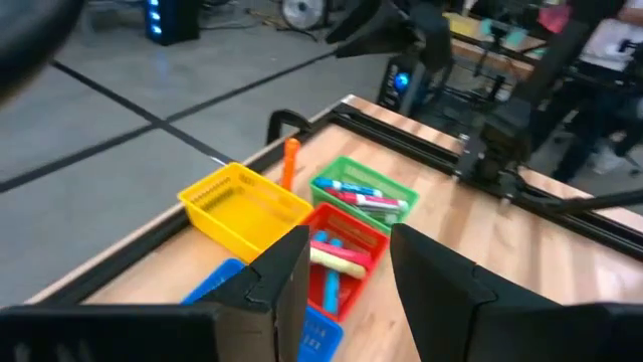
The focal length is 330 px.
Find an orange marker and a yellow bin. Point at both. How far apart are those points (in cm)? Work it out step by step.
Orange marker: at (291, 147), depth ≈ 46.9 cm
Yellow bin: at (242, 209), depth ≈ 50.6 cm
Difference in the image plane ≈ 12.2 cm
Depth difference = 50.6 − 46.9 = 3.7 cm
Total distance = √(difference in the image plane² + depth difference²) = √(12.2² + 3.7²) = 12.7 cm
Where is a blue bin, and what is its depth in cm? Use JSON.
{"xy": [323, 332], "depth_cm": 34.0}
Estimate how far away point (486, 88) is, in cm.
287.7
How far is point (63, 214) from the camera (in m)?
1.449
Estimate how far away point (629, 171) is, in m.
2.657
